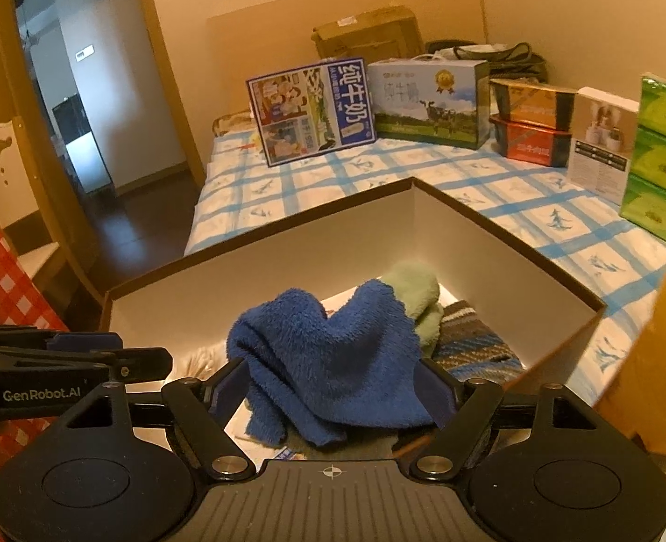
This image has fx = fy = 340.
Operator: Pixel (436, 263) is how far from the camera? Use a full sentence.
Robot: The estimated depth of pixel (436, 263) from the camera is 0.391 m.
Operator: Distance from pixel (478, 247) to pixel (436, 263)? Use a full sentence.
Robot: The real-world distance between pixel (436, 263) and pixel (478, 247) is approximately 0.086 m.
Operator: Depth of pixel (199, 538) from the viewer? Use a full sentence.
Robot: The estimated depth of pixel (199, 538) from the camera is 0.037 m.
